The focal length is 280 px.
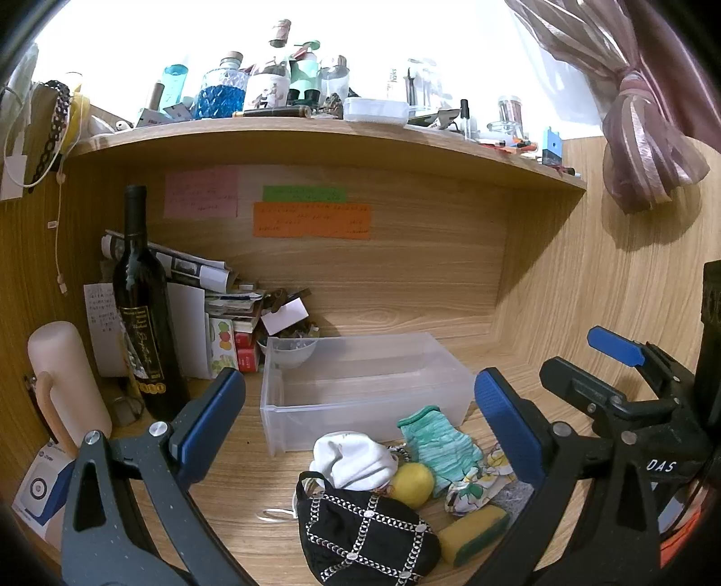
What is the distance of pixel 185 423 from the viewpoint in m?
0.065

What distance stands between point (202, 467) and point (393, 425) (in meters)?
0.266

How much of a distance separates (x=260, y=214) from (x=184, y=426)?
42.9 cm

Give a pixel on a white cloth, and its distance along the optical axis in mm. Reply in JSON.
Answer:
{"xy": [354, 460], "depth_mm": 212}

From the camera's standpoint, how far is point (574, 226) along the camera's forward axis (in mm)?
360

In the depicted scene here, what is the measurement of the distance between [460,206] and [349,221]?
0.749 feet

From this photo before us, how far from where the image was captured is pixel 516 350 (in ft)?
1.697

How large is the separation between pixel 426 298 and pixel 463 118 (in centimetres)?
36.1

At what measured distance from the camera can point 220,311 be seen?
0.348 meters

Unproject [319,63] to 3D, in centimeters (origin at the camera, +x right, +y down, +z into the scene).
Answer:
(-5.9, -33.7, 30.4)

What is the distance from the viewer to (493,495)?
0.177 m

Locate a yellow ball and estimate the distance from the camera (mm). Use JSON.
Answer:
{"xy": [411, 485], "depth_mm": 198}

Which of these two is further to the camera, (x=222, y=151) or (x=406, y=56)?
(x=406, y=56)

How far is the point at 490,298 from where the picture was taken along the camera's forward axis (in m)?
0.589

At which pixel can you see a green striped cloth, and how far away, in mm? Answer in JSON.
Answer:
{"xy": [437, 446], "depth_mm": 244}

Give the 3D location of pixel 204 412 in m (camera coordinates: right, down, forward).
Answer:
(-0.050, 0.039, 0.072)

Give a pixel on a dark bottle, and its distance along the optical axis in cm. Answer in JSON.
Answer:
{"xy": [142, 316], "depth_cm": 22.9}

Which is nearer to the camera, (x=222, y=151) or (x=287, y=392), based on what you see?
(x=222, y=151)

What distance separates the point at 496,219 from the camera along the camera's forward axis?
1.757 feet

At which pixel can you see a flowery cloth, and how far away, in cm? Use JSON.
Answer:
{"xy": [473, 485], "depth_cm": 18.6}

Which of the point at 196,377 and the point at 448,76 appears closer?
the point at 196,377

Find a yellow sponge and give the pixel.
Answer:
(473, 534)

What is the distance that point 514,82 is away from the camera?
408 millimetres
